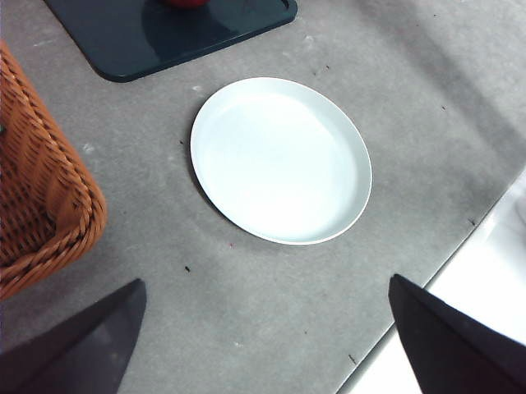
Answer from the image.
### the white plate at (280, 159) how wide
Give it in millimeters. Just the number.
186

